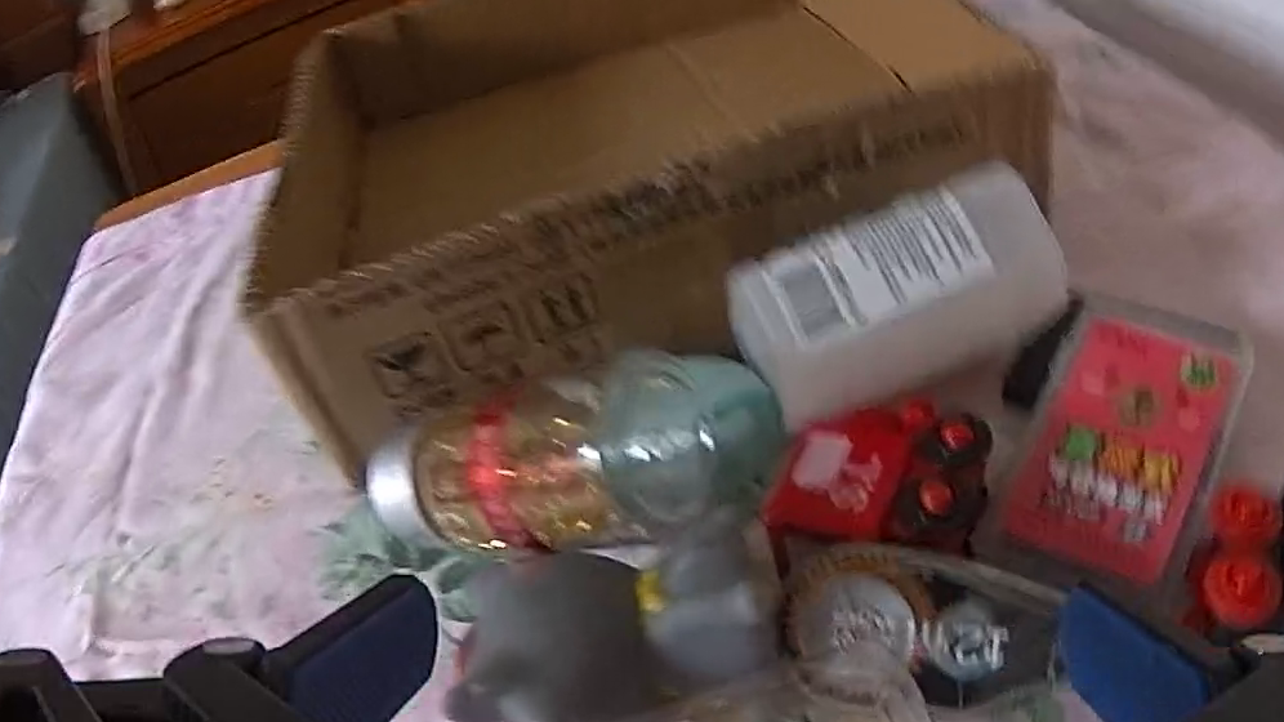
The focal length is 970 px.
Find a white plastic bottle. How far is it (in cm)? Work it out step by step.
Location: (930, 286)
Edge pixels: (747, 361), (1054, 235)
Span in the image = √((1054 − 747)² + (361 − 235)²) = 332 px
Physical span ≈ 8.8 cm
Depth = focal length × physical span / span in the image = 970 × 8.8 / 332 = 25.7 cm
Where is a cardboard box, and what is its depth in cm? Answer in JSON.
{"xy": [529, 169], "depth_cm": 40.6}
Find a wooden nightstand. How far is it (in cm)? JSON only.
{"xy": [199, 83], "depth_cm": 102.5}
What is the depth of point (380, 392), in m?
0.27
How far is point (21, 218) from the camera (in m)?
0.73
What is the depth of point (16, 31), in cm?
97.8
